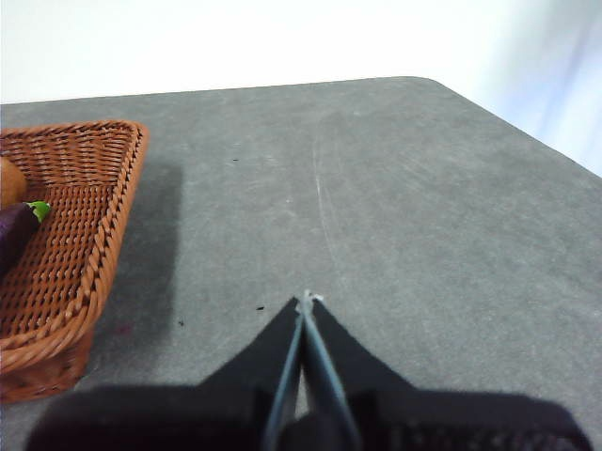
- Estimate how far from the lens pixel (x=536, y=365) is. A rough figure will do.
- 10 in.
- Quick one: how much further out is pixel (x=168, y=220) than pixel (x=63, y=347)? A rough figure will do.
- 7 in.
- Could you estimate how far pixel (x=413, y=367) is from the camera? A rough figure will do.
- 10 in.
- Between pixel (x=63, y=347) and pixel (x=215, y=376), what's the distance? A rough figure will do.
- 6 in.
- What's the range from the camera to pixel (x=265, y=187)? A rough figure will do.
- 17 in.
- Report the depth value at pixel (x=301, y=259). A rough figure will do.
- 13 in.
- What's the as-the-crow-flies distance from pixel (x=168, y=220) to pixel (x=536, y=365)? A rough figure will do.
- 12 in.
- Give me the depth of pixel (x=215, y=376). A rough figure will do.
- 3 in.
